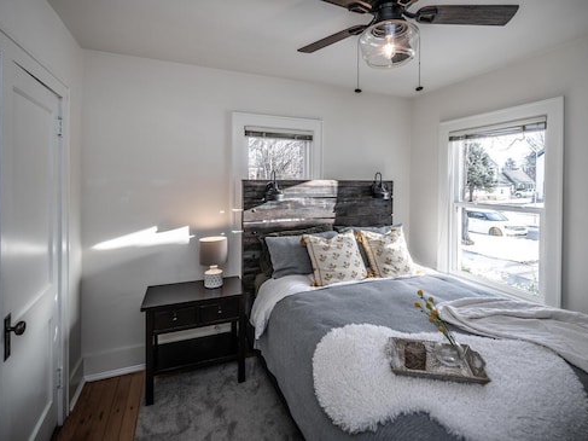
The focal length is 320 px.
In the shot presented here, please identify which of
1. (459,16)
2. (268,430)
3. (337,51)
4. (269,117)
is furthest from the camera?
(269,117)

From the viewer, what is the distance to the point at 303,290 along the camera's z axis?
2.34m

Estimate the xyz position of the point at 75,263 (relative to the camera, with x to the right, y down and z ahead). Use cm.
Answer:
(-158, 32, 247)

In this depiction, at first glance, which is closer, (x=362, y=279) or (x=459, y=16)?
(x=459, y=16)

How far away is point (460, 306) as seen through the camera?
1959 millimetres

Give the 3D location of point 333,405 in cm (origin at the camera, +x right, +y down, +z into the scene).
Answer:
(16, 73, 128)

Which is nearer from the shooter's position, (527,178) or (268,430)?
(268,430)

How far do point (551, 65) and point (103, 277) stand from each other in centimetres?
390

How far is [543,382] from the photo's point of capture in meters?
1.19

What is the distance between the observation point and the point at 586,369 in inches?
50.5

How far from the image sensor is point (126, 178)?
2719 millimetres

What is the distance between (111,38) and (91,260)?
1662mm

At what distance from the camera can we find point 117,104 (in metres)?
2.68

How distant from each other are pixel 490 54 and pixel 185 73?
2546mm

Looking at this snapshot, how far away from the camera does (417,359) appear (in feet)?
4.48

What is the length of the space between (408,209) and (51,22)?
3537 millimetres

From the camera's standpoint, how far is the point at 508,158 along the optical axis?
2824 mm

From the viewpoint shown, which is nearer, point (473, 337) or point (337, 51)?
point (473, 337)

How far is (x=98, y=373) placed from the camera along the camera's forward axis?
2670mm

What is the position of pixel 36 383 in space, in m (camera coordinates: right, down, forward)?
(-1.35, 0.86, 1.81)

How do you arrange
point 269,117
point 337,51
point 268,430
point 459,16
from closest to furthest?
point 459,16 → point 268,430 → point 337,51 → point 269,117

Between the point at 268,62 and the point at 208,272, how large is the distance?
1.83 metres

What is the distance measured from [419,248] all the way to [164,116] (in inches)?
117
